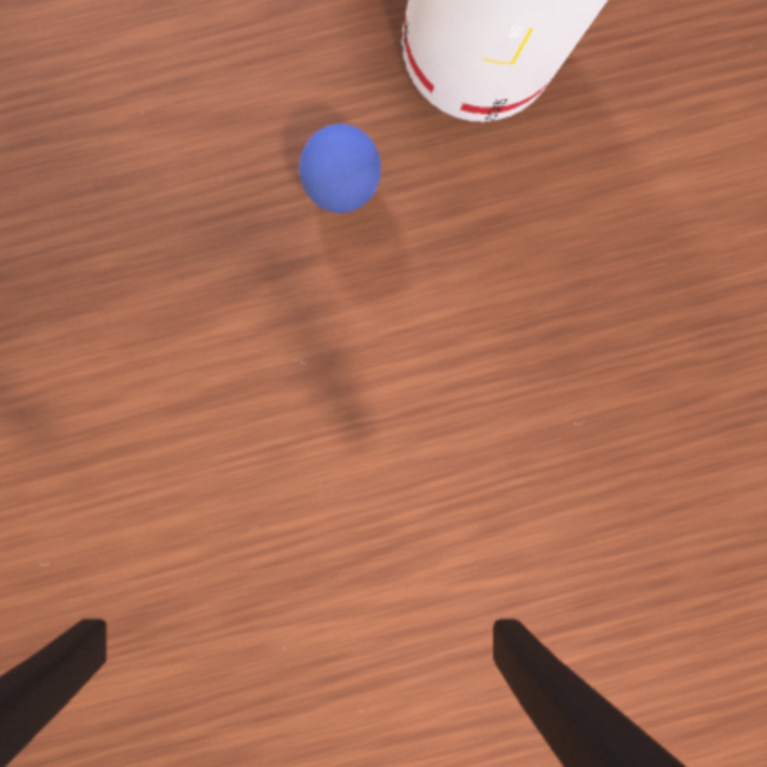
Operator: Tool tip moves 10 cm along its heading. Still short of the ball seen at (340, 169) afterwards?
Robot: Nope
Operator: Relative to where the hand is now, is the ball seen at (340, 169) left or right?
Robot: My answer: right.
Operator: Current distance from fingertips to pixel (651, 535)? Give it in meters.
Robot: My estimate: 0.195 m.
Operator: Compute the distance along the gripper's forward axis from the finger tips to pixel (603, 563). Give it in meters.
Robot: Looks like 0.107 m.
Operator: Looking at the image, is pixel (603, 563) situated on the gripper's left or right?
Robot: It's right for pixel (603, 563).
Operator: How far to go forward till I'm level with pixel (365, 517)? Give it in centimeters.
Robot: 10.5 cm more.
